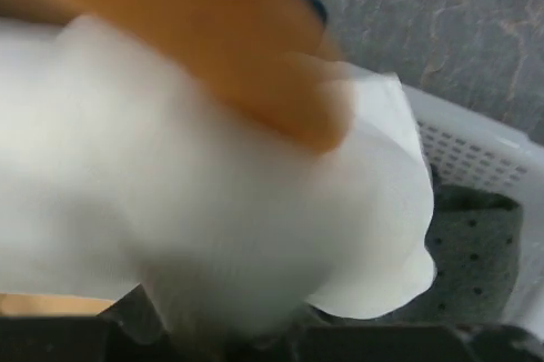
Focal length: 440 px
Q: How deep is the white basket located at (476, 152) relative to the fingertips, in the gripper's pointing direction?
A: around 13.2 cm
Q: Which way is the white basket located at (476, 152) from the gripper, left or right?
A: right
